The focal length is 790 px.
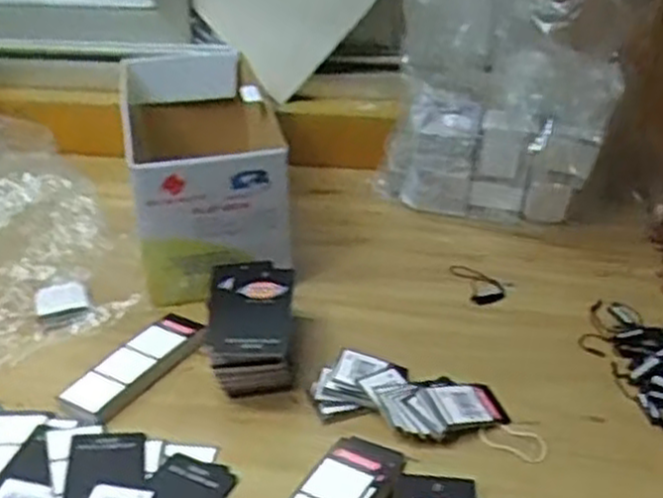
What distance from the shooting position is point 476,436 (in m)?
0.530

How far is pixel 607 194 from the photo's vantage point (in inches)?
30.86

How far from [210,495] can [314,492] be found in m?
0.067

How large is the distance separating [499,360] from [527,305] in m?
0.081

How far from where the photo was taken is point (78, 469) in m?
0.507

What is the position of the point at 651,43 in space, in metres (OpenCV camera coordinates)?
(0.281, -0.181, 0.685)

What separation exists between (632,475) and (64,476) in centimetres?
36.1

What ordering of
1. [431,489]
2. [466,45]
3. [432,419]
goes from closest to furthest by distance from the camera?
1. [431,489]
2. [432,419]
3. [466,45]

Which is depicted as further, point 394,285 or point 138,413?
point 394,285

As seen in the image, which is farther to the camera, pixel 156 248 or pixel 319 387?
pixel 156 248

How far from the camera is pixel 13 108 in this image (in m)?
0.920

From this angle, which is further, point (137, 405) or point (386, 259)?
point (386, 259)

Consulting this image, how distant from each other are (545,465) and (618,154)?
1.225ft

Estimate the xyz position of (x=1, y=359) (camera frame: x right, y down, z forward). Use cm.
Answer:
(-25.6, 8.6, 62.0)

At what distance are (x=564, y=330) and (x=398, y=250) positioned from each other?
0.184 m

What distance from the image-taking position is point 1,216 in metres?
0.651

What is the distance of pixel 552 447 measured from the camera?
1.721 ft

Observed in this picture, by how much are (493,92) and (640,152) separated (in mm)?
188

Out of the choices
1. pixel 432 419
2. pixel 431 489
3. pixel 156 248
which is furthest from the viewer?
pixel 156 248

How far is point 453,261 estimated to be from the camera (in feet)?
2.410

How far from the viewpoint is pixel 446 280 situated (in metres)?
0.708

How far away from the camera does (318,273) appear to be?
712 millimetres

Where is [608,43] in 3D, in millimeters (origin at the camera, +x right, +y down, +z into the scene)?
(224, -166, 628)
